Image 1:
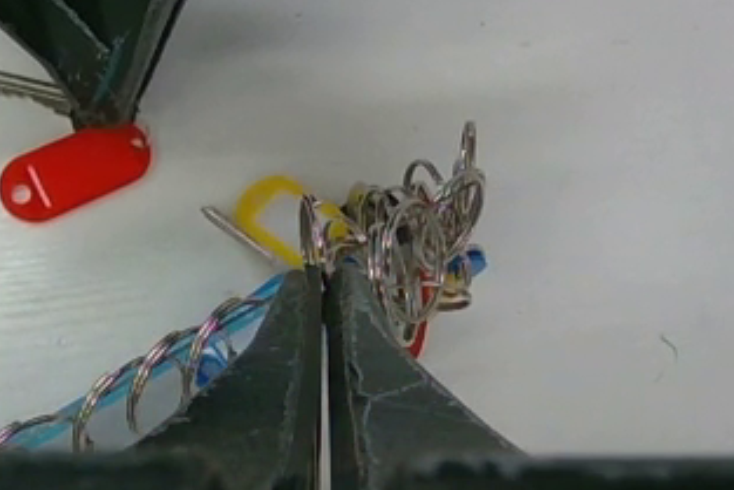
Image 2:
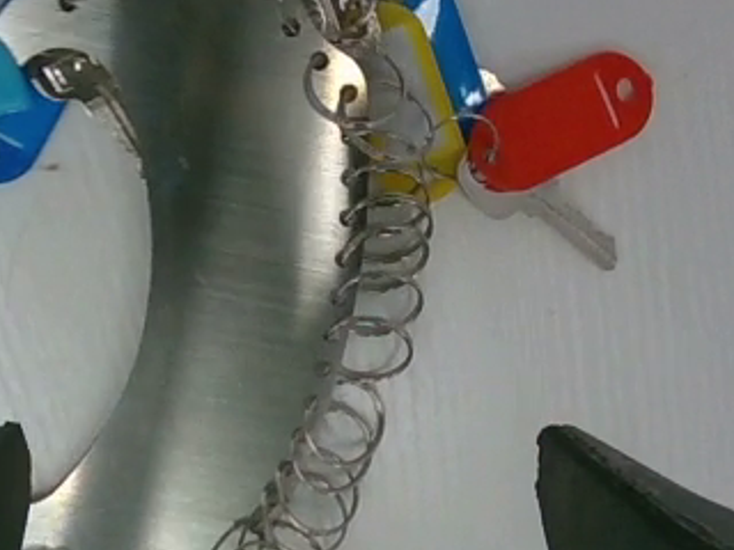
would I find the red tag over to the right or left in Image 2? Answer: right
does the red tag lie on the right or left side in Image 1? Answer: left
